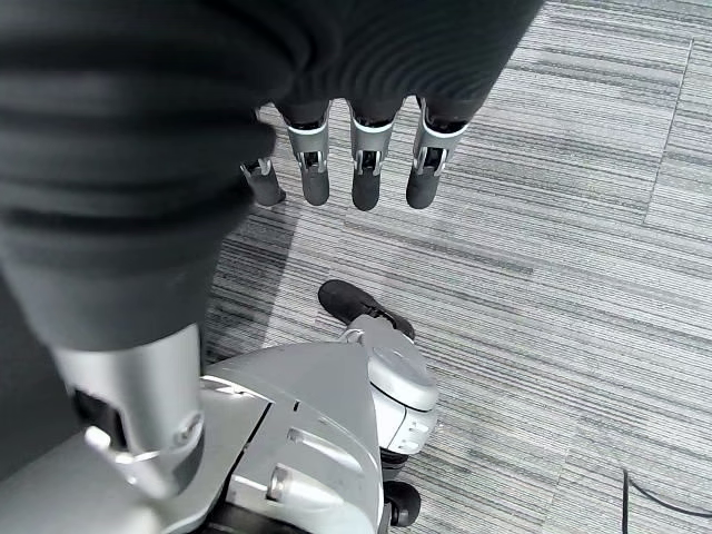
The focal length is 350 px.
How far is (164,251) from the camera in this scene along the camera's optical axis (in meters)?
0.061

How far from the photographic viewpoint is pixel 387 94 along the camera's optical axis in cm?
9.1

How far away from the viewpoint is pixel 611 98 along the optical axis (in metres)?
0.536

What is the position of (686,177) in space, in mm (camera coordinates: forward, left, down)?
(513, -507, -158)

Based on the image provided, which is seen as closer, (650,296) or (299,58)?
(299,58)

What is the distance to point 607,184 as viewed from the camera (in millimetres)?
536

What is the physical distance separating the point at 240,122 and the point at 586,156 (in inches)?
25.38

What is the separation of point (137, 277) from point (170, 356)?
0.020 meters

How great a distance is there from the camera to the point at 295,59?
0.229 ft

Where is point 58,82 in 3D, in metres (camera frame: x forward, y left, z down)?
(0.045, 0.036, -0.026)

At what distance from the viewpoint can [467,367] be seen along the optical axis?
0.573 meters

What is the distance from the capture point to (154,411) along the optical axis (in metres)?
0.075

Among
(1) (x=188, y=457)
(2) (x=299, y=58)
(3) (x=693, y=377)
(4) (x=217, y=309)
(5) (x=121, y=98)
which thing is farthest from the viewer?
(4) (x=217, y=309)

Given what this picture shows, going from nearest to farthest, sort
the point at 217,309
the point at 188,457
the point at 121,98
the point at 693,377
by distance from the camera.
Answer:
the point at 121,98 → the point at 188,457 → the point at 693,377 → the point at 217,309

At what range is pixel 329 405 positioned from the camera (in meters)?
0.163

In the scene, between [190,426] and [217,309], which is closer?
[190,426]

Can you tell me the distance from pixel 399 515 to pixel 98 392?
52.5 centimetres

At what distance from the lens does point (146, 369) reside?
7.0cm

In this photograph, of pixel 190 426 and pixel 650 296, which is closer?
pixel 190 426

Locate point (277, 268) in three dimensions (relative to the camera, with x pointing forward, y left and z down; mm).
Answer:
(662, 120, -31)

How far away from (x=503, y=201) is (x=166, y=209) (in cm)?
59.9

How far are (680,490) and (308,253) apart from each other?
0.674 metres

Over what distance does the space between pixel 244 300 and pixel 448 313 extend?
377 millimetres
